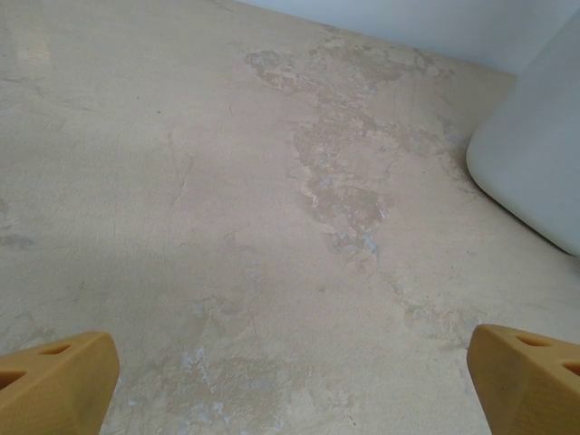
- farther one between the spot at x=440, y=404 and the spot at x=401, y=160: spot at x=401, y=160
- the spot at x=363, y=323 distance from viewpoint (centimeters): 27
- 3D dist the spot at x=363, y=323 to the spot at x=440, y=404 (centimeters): 8
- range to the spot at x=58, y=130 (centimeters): 28
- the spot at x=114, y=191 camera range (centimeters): 26
